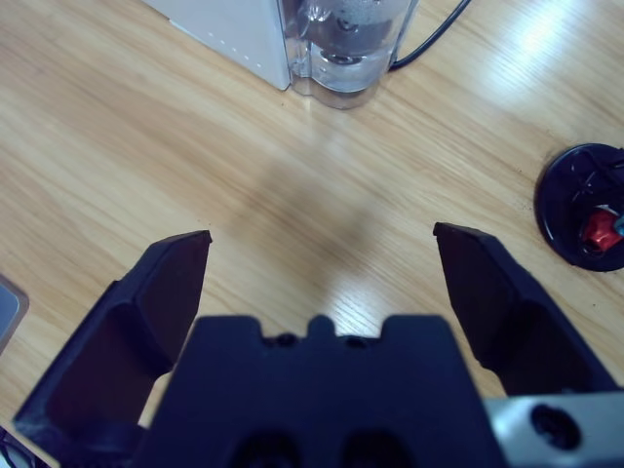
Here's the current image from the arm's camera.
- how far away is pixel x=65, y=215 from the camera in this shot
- 24.7 cm.
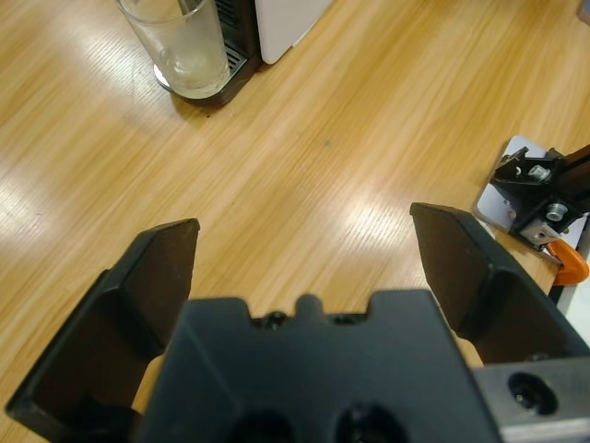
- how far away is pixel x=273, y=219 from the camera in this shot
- 27.8 cm.
